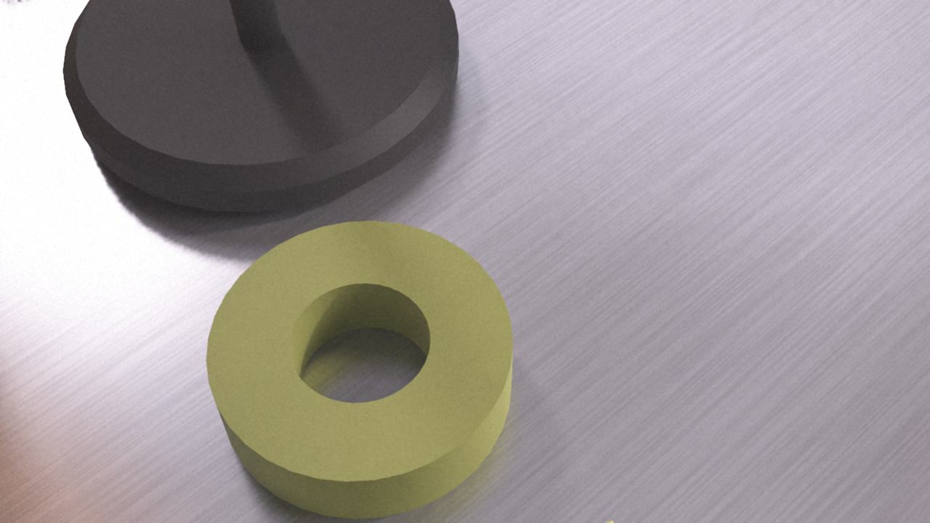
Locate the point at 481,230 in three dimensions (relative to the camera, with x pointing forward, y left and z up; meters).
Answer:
(0.305, -0.004, 0.008)

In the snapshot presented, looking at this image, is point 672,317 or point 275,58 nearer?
point 672,317

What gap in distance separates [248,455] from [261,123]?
0.094 m

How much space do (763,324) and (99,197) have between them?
0.178 metres

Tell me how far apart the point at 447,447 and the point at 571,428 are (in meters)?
0.037

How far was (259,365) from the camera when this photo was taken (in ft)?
0.850

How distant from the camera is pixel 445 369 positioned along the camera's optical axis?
258mm

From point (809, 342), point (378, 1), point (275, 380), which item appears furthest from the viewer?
point (378, 1)

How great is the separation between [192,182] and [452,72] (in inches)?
3.06

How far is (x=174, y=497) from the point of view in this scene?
0.857ft

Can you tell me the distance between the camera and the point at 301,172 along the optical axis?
0.977ft

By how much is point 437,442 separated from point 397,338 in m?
0.044

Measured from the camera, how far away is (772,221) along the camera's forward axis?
0.306m

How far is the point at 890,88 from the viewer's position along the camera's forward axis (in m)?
0.334

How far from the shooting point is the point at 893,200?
0.310m

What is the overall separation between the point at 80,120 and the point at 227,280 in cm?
6.2

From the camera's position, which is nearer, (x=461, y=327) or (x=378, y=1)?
(x=461, y=327)

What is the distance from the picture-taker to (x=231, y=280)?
11.68 inches

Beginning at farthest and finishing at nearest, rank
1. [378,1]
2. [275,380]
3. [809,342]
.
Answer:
1. [378,1]
2. [809,342]
3. [275,380]

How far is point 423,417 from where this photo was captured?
0.824 ft

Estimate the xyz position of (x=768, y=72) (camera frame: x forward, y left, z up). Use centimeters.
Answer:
(33.8, -8.9, 5.5)

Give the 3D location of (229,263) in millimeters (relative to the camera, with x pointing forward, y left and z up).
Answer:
(300, 61, 0)

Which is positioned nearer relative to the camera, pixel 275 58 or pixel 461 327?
pixel 461 327
